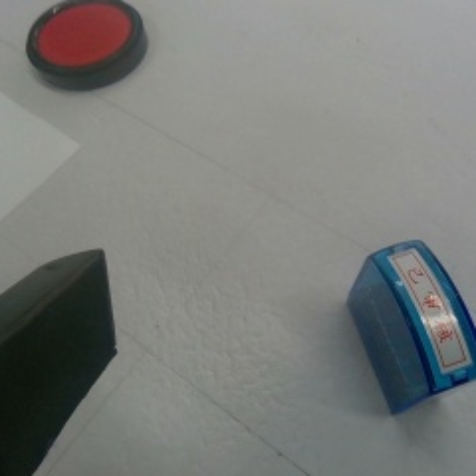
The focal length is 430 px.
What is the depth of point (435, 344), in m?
0.124
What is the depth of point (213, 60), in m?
0.257
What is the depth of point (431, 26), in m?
0.264
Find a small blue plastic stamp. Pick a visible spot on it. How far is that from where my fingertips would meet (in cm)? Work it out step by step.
Where the fingertips would meet: at (318, 262), depth: about 11.2 cm
Small blue plastic stamp: at (417, 334), depth: about 12.5 cm
Forward = object depth - fingertip depth = 12.5 - 11.2 = 1.3 cm
Right of the fingertips: about 3.0 cm
Down from the fingertips: about 2.2 cm
Distance = sqrt(forward^2 + right^2 + down^2) = sqrt(1.3^2 + 3.0^2 + 2.2^2) = 3.9 cm
